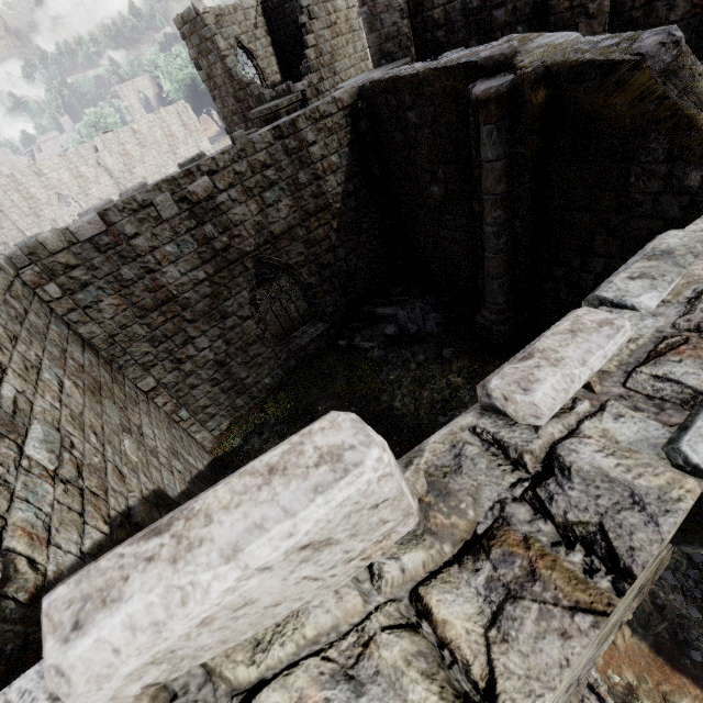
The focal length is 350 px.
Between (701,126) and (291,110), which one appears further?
(291,110)

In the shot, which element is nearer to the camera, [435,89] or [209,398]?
[435,89]

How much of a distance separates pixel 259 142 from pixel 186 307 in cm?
452

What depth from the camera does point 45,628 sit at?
710mm

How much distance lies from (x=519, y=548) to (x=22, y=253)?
9736 mm

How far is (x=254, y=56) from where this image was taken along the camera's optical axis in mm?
19219

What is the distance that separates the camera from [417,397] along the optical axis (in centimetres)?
961

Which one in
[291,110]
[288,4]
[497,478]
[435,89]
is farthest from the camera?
[288,4]

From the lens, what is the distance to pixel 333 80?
16.7 m

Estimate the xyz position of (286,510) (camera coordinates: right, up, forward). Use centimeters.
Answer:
(-14, -35, 78)

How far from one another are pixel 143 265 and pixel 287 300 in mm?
7643

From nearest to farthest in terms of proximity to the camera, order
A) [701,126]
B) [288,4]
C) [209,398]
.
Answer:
1. [701,126]
2. [209,398]
3. [288,4]

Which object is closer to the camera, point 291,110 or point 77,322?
point 77,322

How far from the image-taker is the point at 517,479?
1.14m

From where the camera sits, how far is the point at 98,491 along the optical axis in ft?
14.5

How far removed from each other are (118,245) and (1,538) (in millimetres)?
6877

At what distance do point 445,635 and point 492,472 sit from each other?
1.62 ft

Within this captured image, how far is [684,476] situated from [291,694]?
1145 mm

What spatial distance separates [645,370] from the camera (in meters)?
1.27

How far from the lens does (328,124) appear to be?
928 centimetres

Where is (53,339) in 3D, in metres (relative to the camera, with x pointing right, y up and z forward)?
(-5.37, 0.21, 6.33)

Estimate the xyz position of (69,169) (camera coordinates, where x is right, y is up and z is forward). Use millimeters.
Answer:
(-28180, 18182, 35156)

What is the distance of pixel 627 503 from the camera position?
3.21ft
